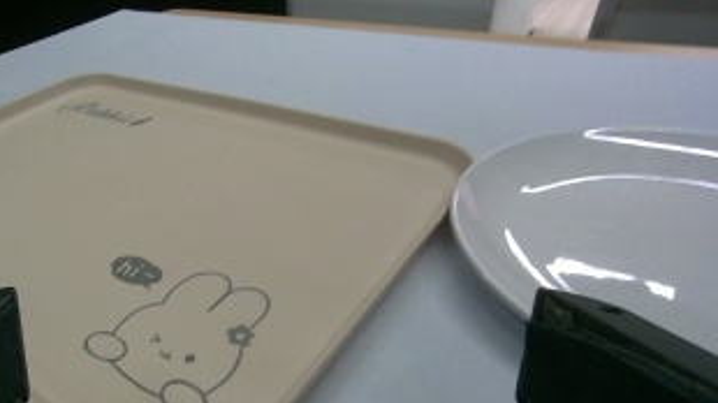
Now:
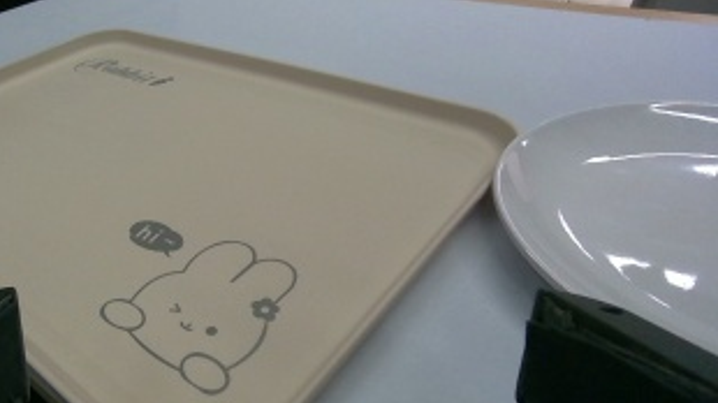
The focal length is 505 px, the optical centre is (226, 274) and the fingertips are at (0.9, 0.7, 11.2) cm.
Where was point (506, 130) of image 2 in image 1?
[462, 158]
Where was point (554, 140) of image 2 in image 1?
[504, 166]
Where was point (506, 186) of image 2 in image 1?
[461, 210]
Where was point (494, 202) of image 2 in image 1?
[451, 226]
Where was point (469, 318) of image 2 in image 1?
[432, 336]
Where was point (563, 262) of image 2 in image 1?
[513, 280]
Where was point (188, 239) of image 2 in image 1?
[167, 272]
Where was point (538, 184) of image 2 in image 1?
[489, 207]
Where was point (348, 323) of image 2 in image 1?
[318, 345]
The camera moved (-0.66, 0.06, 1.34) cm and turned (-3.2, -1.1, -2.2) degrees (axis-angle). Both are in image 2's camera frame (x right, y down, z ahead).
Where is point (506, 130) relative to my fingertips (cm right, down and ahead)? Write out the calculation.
In image 1: (462, 158)
Lens distortion: small
Corrected for the turn = (462, 158) rotated by (3.2, 1.1, 2.2) degrees = (482, 136)
Disparity in x = 482 - 506 = -24 px
Pixels from centre = 482 - 226 = 256 px
Depth = (focal length · move right - pixels from centre · move ahead) / disparity = (505 · (-0.66) - 256 · 1.34) / (-24) = (-333.3 - 343.04) / (-24) = -676.34 / (-24) = 28.2 cm
Right of the camera ≈ 15.8 cm
Down from the camera ≈ -8.1 cm
From the fingertips = (right, down, depth) - fingertips = (15.8, -8.1, 28.2) - (0.9, 0.7, 11.2) = (14.9, -8.8, 17.0) cm
Between the fingers? no
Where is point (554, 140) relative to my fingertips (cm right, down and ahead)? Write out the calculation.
In image 1: (504, 166)
Lens distortion: small
Corrected for the turn = (504, 166) rotated by (3.2, 1.1, 2.2) degrees = (525, 146)
Disparity in x = 525 - 554 = -29 px
Pixels from centre = 525 - 226 = 299 px
Depth = (focal length · move right - pixels from centre · move ahead) / disparity = (505 · (-0.66) - 299 · 1.34) / (-29) = (-333.3 - 400.66) / (-29) = -733.96 / (-29) = 25.3 cm
Right of the camera ≈ 16.6 cm
Down from the camera ≈ -6.8 cm
From the fingertips = (right, down, depth) - fingertips = (16.6, -6.8, 25.3) - (0.9, 0.7, 11.2) = (15.7, -7.5, 14.1) cm
Between the fingers? no
